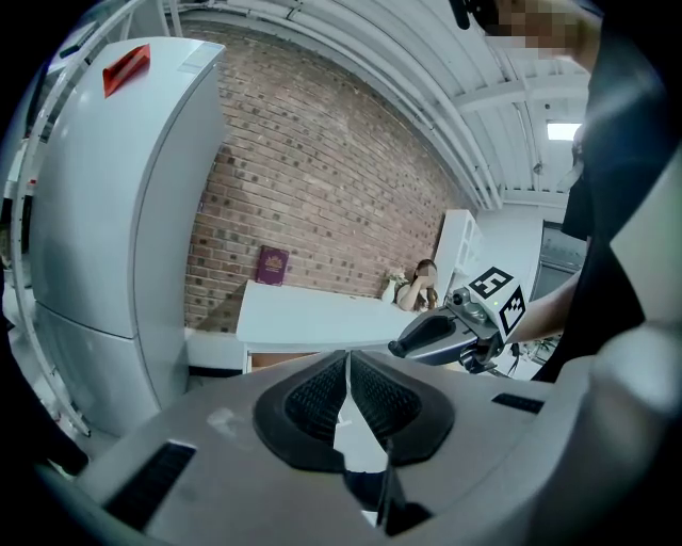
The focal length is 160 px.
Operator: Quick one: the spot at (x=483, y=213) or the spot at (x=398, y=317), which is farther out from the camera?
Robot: The spot at (x=483, y=213)
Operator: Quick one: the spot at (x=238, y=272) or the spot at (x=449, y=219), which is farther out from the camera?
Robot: The spot at (x=449, y=219)
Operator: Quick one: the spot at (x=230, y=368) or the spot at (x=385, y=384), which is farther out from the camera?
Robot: The spot at (x=230, y=368)
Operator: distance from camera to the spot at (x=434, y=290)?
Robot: 1.442 m
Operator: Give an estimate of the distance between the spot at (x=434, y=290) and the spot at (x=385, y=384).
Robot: 1.624 m
